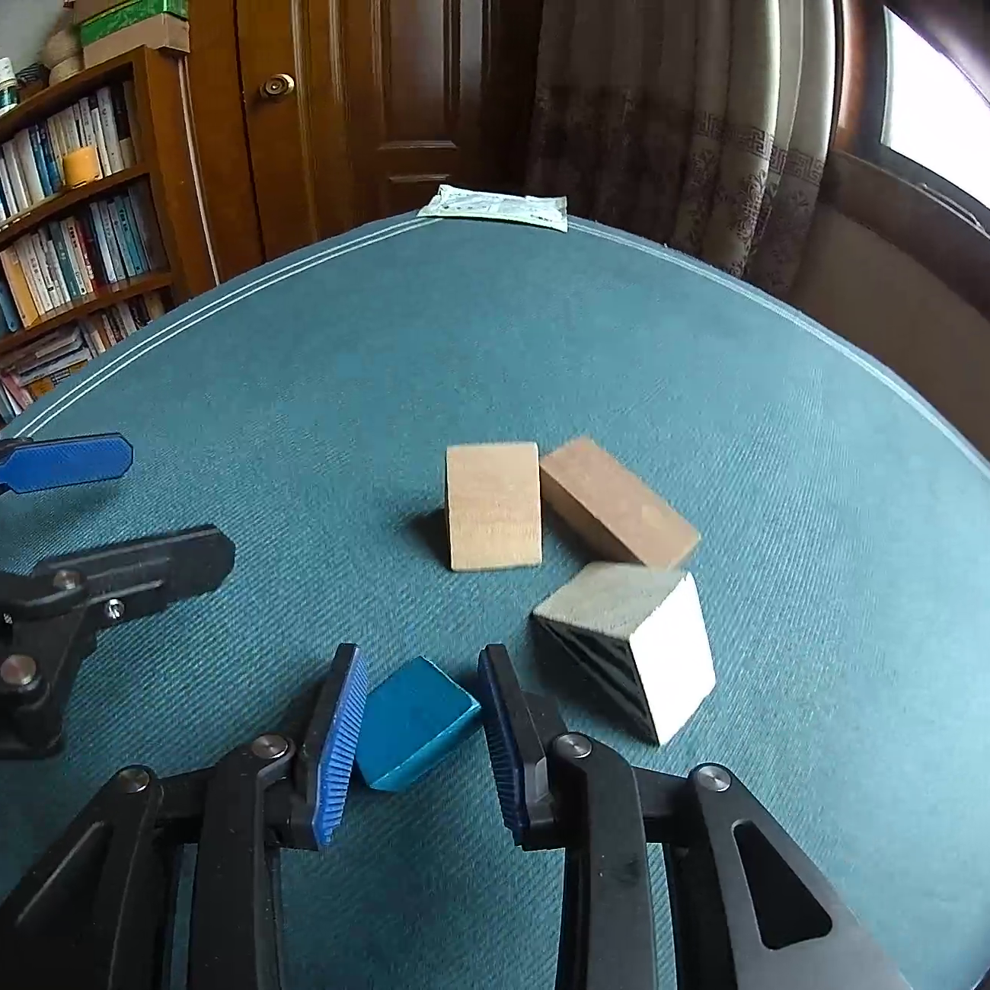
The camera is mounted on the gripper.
Please work out how wide the light wooden wedge @ 493,507 is.
Answer:
1.2 inches.
which of the blue triangular block @ 416,724 and the light wooden wedge @ 493,507 does the camera see from farther away
Answer:
The light wooden wedge.
Compute the depth of the brown rectangular block @ 617,503 in camera coordinates.
Answer:
5.8 inches.
